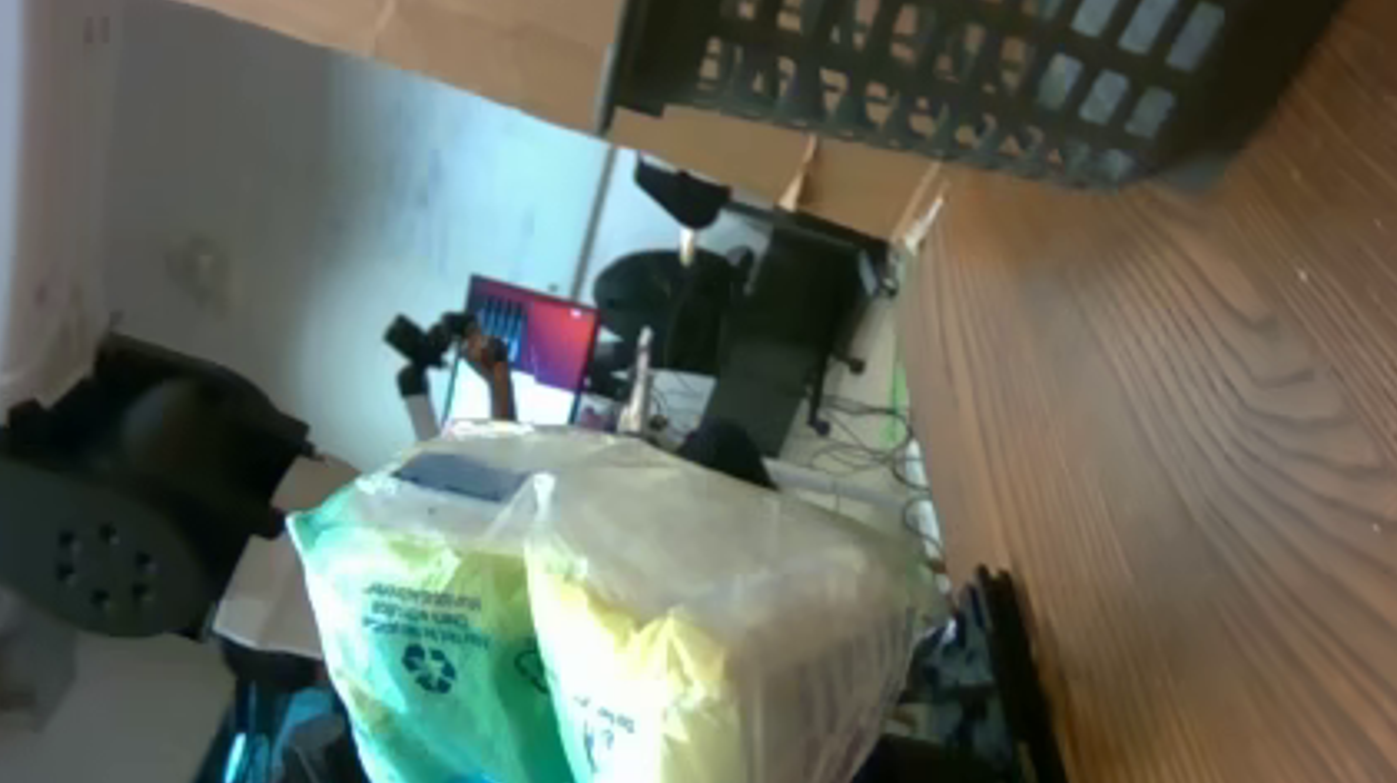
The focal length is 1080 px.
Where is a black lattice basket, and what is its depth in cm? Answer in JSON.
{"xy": [1066, 58], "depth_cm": 46.1}
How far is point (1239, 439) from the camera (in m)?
0.45
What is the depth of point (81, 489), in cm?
33.2
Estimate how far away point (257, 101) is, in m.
3.62
